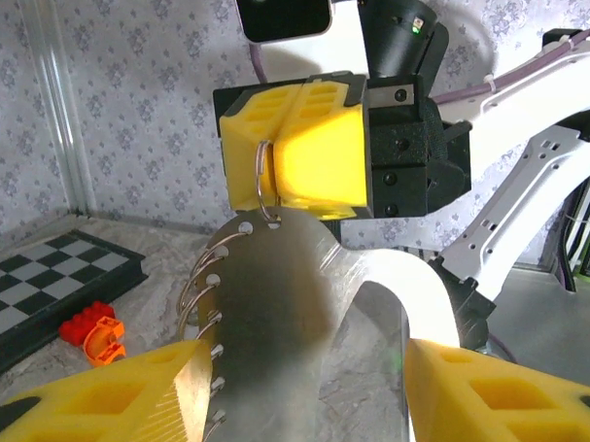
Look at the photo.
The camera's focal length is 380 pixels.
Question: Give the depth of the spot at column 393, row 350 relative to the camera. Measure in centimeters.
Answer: Approximately 51.9 centimeters.

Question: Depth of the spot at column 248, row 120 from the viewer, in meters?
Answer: Approximately 0.132 meters.

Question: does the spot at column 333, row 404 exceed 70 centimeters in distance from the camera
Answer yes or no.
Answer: No.

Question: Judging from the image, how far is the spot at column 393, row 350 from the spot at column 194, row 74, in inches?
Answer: Approximately 23.5 inches.

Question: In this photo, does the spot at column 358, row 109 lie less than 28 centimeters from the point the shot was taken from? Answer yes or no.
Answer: Yes.

